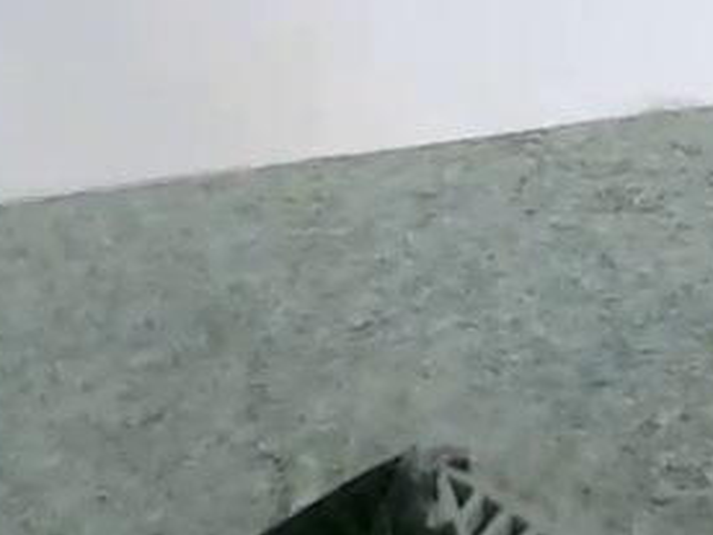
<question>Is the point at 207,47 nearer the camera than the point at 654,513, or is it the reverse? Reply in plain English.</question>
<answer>Between the point at 207,47 and the point at 654,513, the one that comes first in depth is the point at 654,513.</answer>
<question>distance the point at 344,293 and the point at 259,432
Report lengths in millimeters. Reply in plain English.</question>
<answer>The point at 259,432 lies at a distance from the point at 344,293 of about 68 mm.</answer>
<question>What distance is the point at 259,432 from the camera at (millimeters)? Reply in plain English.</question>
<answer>The distance between the lens and the point at 259,432 is 326 mm.</answer>
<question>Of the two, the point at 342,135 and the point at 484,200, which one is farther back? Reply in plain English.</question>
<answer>Between the point at 342,135 and the point at 484,200, the one lying at greater depth is the point at 342,135.</answer>
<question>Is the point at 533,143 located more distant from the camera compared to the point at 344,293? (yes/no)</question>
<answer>Yes.</answer>
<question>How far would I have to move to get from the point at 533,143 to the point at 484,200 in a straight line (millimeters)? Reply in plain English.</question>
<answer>A straight line from the point at 533,143 to the point at 484,200 would be 41 mm long.</answer>
